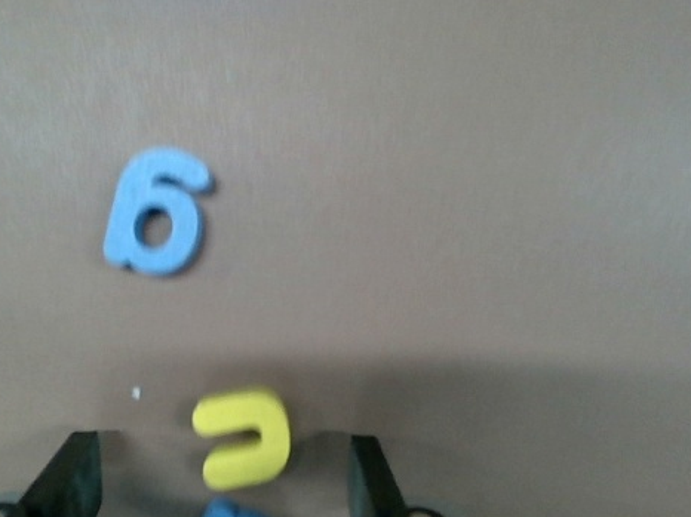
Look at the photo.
1. From where the fingers are now, what move reaches the blue letter seen at (151,181)? Give all three directions.
To get to the blue letter seen at (151,181): 20 millimeters left, 79 millimeters up and 2 millimeters back.
